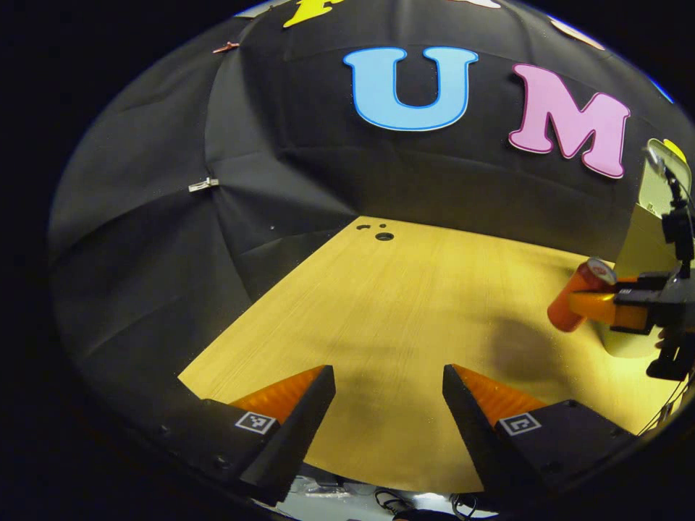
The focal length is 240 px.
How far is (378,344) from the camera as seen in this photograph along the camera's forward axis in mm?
328

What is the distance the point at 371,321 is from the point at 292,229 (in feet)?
1.71

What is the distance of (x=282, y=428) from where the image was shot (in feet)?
0.23

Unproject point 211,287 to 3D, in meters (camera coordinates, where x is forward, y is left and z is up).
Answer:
(0.627, 0.425, -0.089)

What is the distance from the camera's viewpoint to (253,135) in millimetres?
602

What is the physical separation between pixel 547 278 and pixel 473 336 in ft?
1.06

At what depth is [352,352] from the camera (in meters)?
0.32

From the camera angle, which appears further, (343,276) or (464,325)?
(343,276)

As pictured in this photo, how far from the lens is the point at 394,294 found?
1.417 feet

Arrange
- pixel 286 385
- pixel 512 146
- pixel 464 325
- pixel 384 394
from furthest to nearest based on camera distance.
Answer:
pixel 512 146, pixel 464 325, pixel 384 394, pixel 286 385

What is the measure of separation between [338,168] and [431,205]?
11.94 inches

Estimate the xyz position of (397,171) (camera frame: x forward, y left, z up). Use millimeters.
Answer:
(585, -128, 279)

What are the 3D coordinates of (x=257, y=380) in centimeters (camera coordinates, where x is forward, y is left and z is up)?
(27.2, 13.6, -19.0)

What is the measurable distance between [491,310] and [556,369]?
0.603 ft

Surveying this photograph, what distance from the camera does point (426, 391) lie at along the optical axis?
24.4cm

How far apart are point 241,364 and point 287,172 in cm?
62.8

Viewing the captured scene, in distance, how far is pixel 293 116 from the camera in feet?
1.84

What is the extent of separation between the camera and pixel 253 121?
57.7cm

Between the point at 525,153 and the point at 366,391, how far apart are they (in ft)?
2.11

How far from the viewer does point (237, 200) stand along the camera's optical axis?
659mm

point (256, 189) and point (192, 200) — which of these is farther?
point (256, 189)

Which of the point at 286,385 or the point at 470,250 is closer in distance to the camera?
the point at 286,385

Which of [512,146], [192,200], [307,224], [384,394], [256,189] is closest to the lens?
[384,394]
